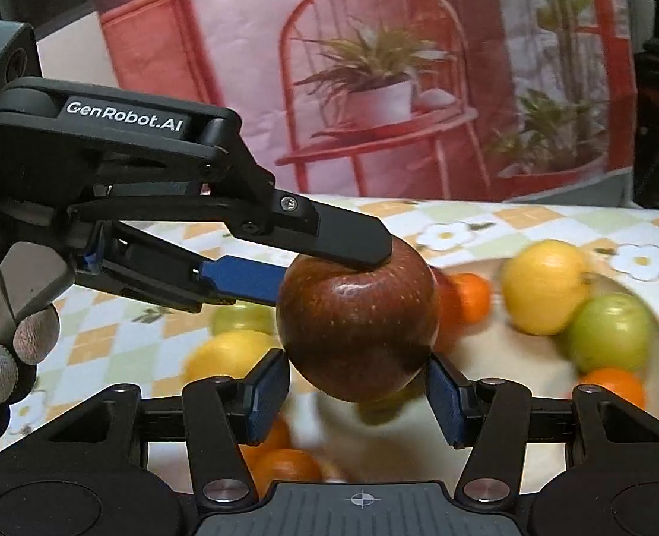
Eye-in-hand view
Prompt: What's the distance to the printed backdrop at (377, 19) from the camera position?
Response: roughly 80.3 cm

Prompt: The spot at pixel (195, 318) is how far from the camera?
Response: roughly 37.9 cm

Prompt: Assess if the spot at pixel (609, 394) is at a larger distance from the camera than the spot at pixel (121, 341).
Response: nope

